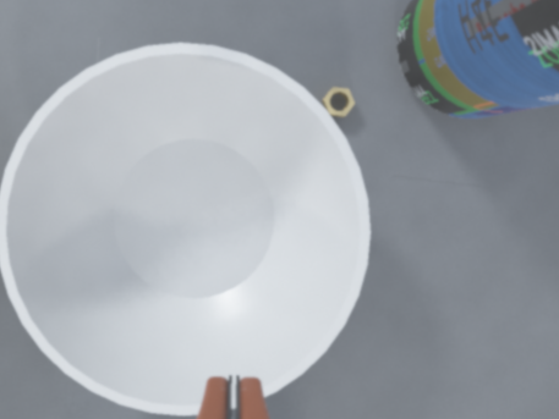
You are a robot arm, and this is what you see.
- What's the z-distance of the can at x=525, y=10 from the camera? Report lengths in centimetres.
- 10.6 centimetres.
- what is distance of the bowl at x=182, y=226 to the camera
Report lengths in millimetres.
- 184 millimetres.
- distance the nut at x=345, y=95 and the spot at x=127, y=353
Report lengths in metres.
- 0.116 metres.
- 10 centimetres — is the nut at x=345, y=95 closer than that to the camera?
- No.
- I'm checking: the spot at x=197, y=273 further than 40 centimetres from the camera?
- No.
